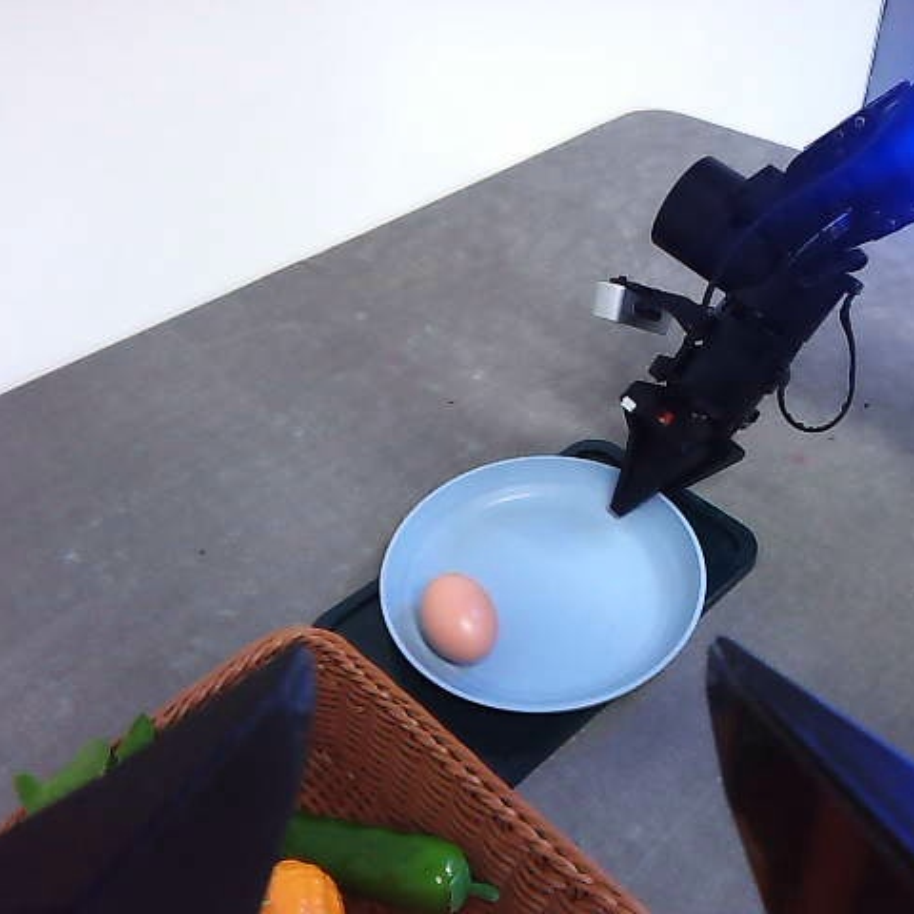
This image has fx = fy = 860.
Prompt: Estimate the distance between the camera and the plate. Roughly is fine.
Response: Roughly 57 centimeters

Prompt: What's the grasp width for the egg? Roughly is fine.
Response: Roughly 5 centimeters

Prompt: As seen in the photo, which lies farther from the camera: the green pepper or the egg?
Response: The egg

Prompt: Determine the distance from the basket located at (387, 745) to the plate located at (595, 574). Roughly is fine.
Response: Roughly 19 centimeters

